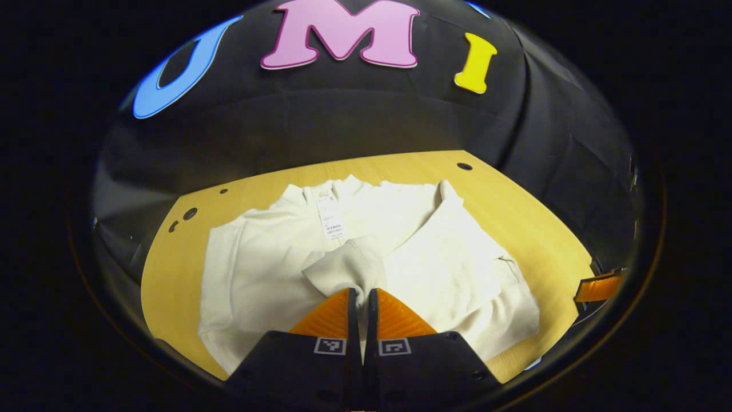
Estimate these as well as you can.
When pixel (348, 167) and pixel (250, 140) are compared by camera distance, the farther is pixel (348, 167).
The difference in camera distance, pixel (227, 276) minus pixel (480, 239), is -0.061 m.
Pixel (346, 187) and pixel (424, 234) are 0.202 m apart.
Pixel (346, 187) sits 0.384 m from the camera.
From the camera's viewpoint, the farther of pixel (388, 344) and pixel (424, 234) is pixel (424, 234).
